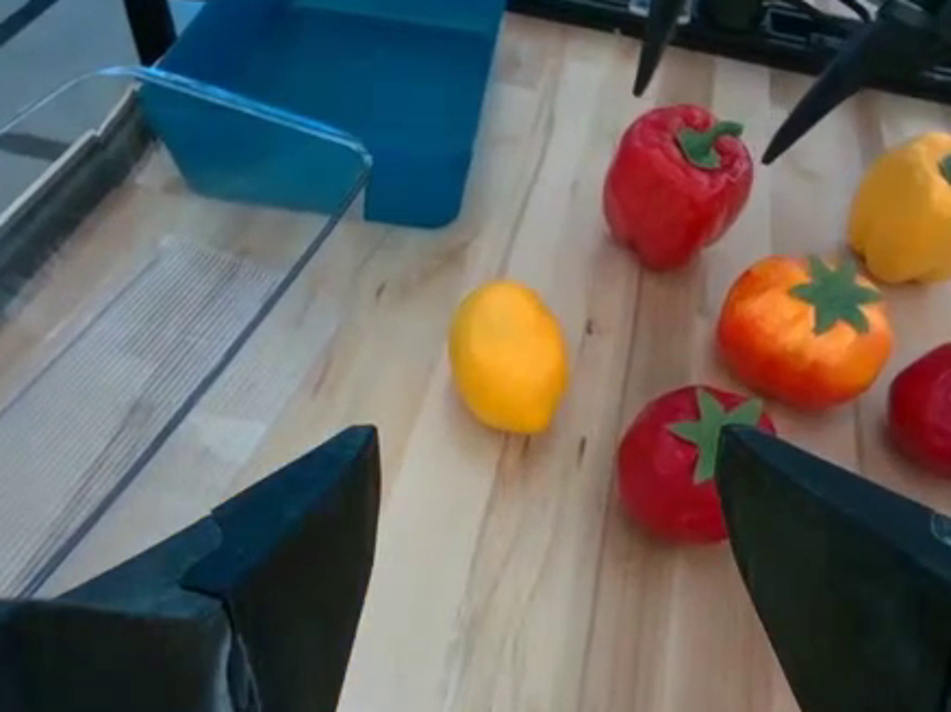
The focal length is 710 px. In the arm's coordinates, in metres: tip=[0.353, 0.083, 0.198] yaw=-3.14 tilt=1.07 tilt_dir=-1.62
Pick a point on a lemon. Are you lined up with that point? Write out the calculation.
Lemon: at (506, 354)
Spot straight below the gripper: below the image
Error right in the image ≈ 0.012 m
Error up in the image ≈ 0.146 m
Image right, in the arm's axes = (cos(yaw), sin(yaw)) = (cos(-3.14), sin(-3.14)) = (-1.000, -0.002)
Image up, in the arm's axes = (-sin(yaw), cos(yaw)) = (0.002, -1.000)
Move = error right × image right + error up × image up = 0.012 × (-1.000, -0.002) + 0.146 × (0.002, -1.000) = (-0.012, -0.146) m
Goal = tip + move = (0.353, 0.083) + (-0.012, -0.146) = (0.341, -0.063) m
Length of the move = √((-0.012)² + (-0.146)²) = 0.146 m
Lined up (within 0.02 m)? 0.146 ≥ 0.02, so no
